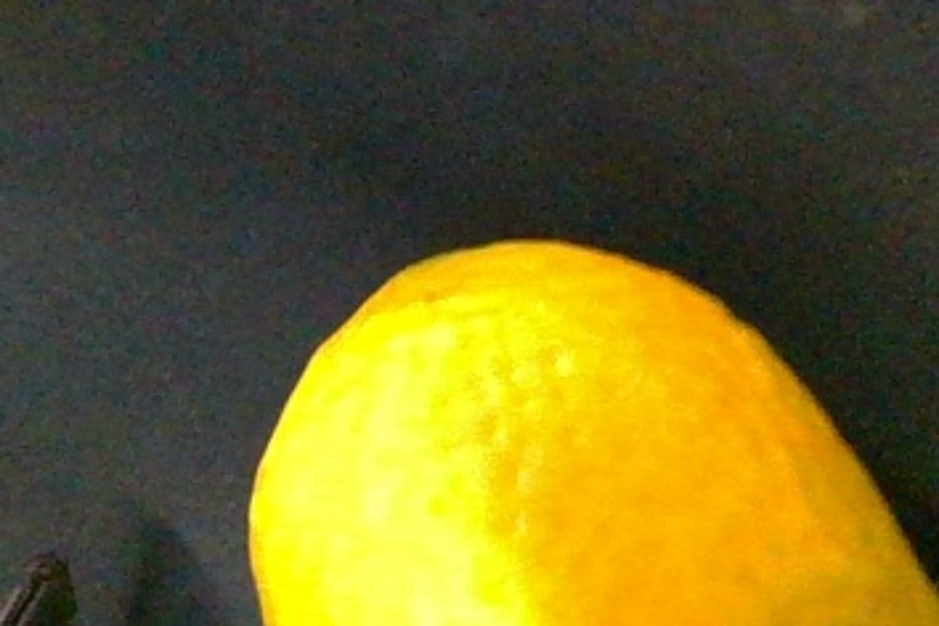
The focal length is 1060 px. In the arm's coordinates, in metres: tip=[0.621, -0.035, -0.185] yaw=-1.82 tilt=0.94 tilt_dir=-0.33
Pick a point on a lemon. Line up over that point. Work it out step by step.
Lemon: at (622, 614)
Where the gripper would land: (491, 594)
Error right in the image ≈ 0.004 m
Error up in the image ≈ -0.006 m
Image right, in the arm's axes = (cos(yaw), sin(yaw)) = (cos(-1.82), sin(-1.82)) = (-0.247, -0.969)
Image up, in the arm's axes = (-sin(yaw), cos(yaw)) = (0.969, -0.247)
Move = error right × image right + error up × image up = 0.004 × (-0.247, -0.969) + (-0.006) × (0.969, -0.247) = (-0.007, -0.002) m
Goal = tip + move = (0.621, -0.035) + (-0.007, -0.002) = (0.614, -0.037) m
Distance to move = √((-0.007)² + (-0.002)²) = 0.007 m
Lined up already (within 0.02 m)? 0.007 < 0.02, so yes
